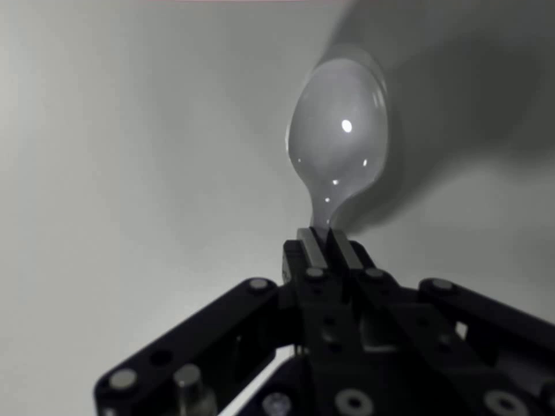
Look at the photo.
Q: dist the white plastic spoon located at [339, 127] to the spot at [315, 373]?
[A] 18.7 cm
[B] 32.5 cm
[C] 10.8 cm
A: C
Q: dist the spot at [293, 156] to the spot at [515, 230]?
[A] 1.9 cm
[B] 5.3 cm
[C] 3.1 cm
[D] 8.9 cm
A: D
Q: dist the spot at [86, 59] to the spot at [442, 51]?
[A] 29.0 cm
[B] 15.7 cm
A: B
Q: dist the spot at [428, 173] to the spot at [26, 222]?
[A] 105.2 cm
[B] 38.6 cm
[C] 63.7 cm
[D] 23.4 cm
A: D
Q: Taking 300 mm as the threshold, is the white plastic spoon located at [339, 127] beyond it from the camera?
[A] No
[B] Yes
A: A
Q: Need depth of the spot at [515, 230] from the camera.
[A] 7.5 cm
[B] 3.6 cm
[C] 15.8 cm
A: C
